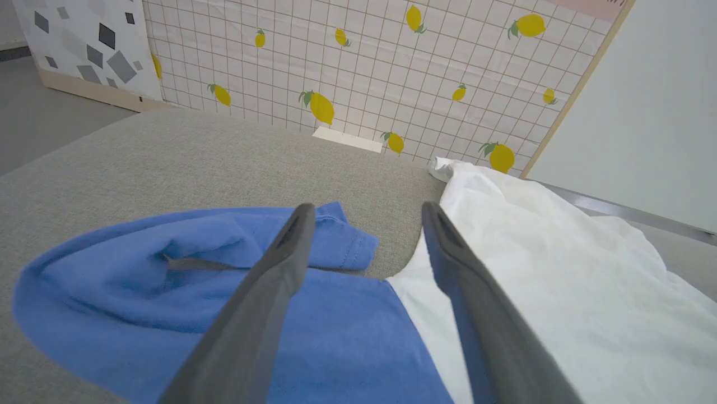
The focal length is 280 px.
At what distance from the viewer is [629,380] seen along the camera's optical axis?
0.177 metres

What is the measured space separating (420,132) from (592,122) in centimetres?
62.4

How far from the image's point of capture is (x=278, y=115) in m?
0.935

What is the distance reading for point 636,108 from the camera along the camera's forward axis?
0.876 metres

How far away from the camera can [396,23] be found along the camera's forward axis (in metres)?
0.718

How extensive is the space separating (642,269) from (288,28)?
0.880 m

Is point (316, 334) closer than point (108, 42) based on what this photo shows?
Yes

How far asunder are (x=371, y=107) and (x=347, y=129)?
0.110m

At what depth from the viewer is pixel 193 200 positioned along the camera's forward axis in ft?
0.786

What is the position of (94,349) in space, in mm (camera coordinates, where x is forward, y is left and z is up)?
(128, 129, -78)

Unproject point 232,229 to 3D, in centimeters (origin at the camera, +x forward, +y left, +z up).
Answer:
(17.6, 7.9, -2.4)

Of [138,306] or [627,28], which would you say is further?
[627,28]

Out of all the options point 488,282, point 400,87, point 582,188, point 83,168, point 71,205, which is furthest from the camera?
point 582,188

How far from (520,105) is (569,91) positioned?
0.125 metres

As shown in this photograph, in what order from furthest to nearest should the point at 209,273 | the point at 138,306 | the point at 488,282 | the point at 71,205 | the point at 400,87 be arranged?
the point at 400,87 > the point at 71,205 > the point at 209,273 > the point at 138,306 > the point at 488,282

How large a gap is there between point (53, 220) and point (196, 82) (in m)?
0.878

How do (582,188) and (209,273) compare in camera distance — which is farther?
(582,188)

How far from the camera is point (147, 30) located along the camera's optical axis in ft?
2.755

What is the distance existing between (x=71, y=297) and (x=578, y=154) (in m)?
1.317

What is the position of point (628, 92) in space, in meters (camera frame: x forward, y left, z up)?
(0.856, -0.886, 0.321)

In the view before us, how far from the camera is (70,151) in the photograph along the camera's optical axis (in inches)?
10.65

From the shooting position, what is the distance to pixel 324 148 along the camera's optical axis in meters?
0.371

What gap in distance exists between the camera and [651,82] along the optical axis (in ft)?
2.712
